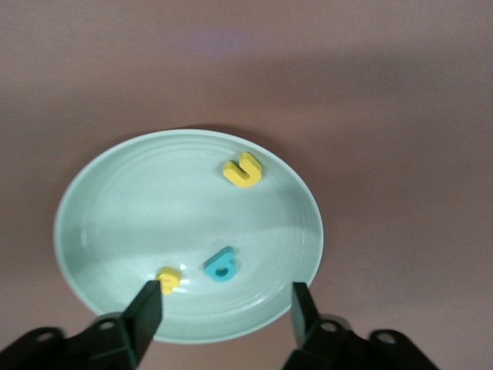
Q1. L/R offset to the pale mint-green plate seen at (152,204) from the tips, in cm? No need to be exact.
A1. 6 cm left.

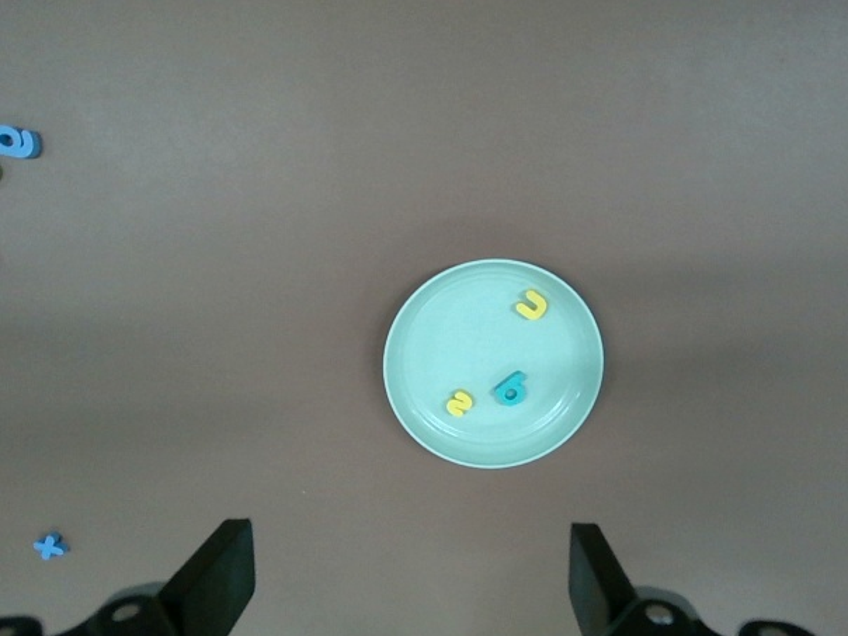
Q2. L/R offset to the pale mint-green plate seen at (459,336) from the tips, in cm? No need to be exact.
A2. 2 cm right.

